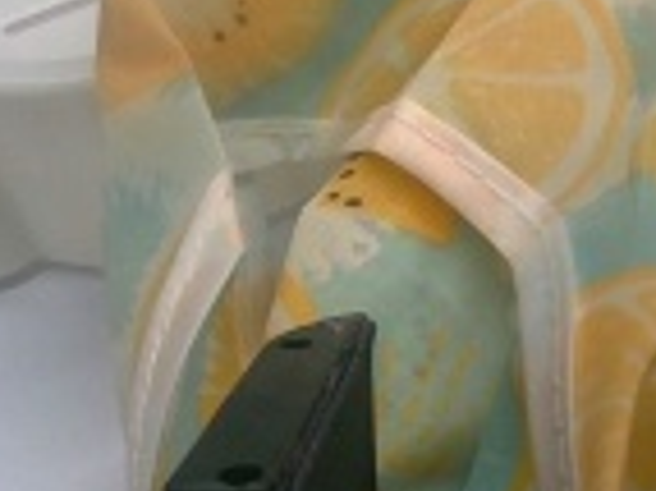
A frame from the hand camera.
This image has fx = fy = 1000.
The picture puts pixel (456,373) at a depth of 10 centimeters.
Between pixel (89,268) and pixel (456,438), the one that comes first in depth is pixel (456,438).
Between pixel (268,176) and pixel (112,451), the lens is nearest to pixel (268,176).
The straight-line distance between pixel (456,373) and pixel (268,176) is 3 centimeters.
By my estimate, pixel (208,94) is 11 centimeters from the camera.
